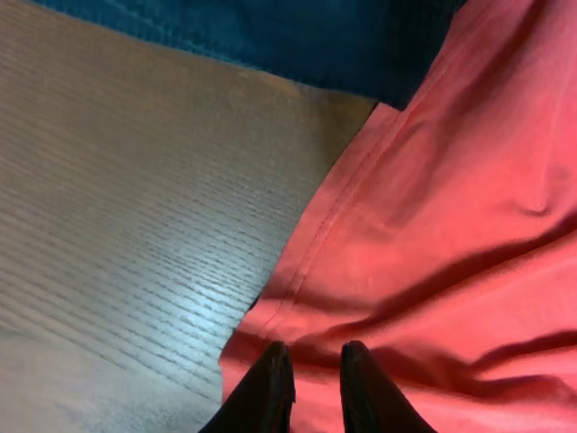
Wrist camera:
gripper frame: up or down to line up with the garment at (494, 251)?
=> Down.
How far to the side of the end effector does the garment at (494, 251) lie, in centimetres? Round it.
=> 10 cm right.
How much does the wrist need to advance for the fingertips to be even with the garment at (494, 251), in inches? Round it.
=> About 5 in.
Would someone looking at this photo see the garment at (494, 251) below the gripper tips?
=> No.
